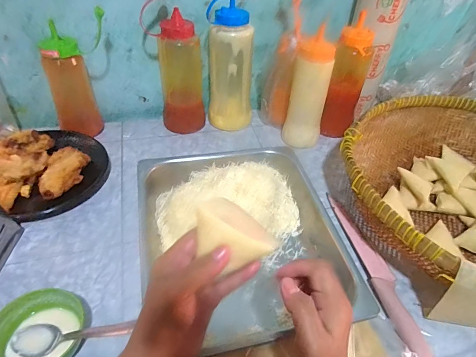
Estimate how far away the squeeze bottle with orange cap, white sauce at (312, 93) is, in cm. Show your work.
Edges: (322, 23), (299, 148)
True size ≈ 24.2 cm
Size in the image = sqrt((322 - 299)^2 + (148 - 23)^2) = 127 px
Focal length ≈ 340 px
Distance from the camera = focal length * true size / size in the image = 340 * 24.2 / 127 = 64.8 cm
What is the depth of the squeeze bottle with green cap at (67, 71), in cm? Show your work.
Edges: (97, 6), (97, 135)
True size ≈ 23.9 cm
Size in the image = 135 - 6 = 129 px
Distance from the camera = focal length * true size / size in the image = 340 * 23.9 / 129 = 63.0 cm
